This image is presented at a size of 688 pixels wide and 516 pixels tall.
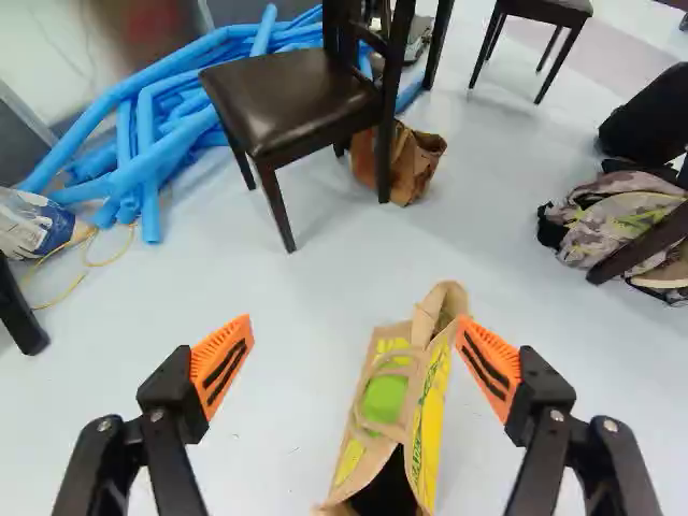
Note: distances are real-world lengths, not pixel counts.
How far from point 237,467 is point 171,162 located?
110.0 cm

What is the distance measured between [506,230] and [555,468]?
1.097m

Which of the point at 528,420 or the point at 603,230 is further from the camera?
the point at 603,230

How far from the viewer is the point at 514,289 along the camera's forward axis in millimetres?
885

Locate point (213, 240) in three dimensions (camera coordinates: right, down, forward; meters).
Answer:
(-0.527, -0.107, 0.970)

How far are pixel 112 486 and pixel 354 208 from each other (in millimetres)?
1033

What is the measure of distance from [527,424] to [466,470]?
713 millimetres

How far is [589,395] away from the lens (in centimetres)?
71.8

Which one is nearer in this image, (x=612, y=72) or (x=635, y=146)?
(x=635, y=146)

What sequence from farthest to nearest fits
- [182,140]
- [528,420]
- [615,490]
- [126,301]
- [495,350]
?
1. [182,140]
2. [126,301]
3. [495,350]
4. [528,420]
5. [615,490]

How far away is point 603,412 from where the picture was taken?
2.286ft

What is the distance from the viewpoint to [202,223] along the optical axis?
1.010 m

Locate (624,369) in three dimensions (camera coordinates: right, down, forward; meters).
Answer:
(0.819, 0.305, 0.752)

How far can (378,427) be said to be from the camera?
18.38 inches

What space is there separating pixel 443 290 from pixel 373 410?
316 millimetres

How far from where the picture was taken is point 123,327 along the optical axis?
2.624 ft

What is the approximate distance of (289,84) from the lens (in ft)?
2.308

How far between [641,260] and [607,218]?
0.154 m

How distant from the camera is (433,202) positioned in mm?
1086

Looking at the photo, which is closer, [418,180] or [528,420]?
[528,420]

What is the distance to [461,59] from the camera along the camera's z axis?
5.767 ft

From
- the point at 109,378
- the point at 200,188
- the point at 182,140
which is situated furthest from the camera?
the point at 200,188

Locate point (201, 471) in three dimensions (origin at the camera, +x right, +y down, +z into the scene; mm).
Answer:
(-375, 503, 625)
